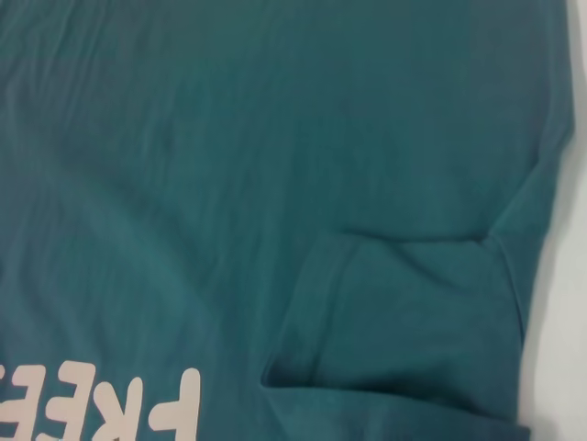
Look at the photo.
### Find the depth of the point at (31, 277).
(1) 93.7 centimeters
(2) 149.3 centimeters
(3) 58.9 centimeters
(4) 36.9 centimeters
(4)

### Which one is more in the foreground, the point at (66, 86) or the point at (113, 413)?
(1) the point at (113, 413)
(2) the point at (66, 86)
(1)

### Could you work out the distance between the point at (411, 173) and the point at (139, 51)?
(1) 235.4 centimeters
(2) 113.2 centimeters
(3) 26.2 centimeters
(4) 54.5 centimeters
(3)

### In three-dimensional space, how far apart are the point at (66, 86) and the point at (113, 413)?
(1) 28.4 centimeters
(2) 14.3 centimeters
(1)

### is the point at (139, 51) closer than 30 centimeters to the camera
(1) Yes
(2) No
(2)

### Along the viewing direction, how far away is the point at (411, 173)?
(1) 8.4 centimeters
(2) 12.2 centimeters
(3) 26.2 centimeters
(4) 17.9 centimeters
(3)

